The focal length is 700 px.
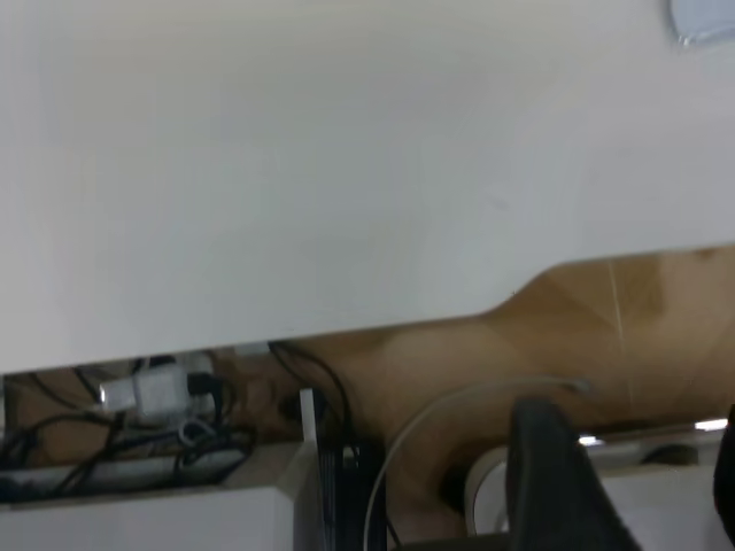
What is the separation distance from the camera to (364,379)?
1.210 metres

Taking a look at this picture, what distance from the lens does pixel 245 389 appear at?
3.918 feet

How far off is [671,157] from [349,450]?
0.869 metres

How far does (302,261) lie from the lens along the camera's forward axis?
43.5 cm

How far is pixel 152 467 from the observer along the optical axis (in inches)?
44.80

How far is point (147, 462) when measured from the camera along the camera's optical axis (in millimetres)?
1139

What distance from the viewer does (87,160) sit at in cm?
43.7

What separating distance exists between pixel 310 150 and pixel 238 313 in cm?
11.1

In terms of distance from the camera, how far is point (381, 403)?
1.210 m

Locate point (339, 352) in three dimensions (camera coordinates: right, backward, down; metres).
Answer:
(-0.062, -1.208, 0.119)

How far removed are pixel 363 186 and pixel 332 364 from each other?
0.797 m

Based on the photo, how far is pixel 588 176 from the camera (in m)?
0.441

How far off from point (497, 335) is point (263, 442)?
44.3 centimetres

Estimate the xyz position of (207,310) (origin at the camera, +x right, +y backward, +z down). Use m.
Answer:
(-0.103, -0.431, 0.016)

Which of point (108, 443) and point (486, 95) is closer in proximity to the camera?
point (486, 95)

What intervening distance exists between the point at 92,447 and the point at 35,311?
2.665 ft

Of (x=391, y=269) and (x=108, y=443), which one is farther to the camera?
(x=108, y=443)

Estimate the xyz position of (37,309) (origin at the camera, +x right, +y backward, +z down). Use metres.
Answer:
(-0.204, -0.430, 0.015)

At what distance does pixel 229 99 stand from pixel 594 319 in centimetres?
94.9

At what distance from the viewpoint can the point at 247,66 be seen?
443mm

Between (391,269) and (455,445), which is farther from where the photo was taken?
(455,445)
